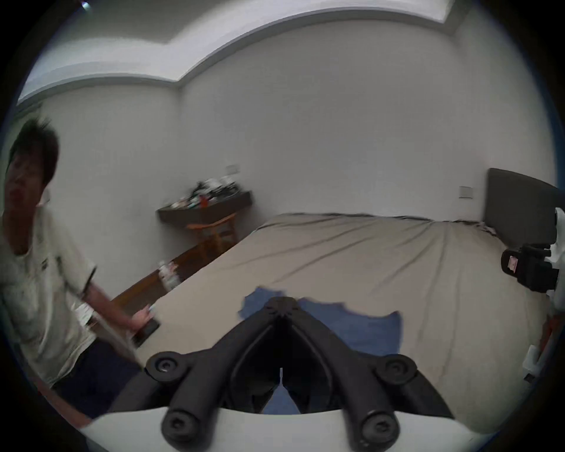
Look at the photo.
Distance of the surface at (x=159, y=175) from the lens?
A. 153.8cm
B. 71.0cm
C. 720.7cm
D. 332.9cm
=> A
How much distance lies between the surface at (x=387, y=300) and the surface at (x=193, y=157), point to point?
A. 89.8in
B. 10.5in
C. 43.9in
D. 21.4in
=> A
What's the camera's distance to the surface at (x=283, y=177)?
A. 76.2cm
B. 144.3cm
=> B
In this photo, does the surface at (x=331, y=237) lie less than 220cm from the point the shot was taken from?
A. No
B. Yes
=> B
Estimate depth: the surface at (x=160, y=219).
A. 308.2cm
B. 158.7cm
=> B
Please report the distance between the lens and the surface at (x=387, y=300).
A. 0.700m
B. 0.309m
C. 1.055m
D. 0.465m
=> D
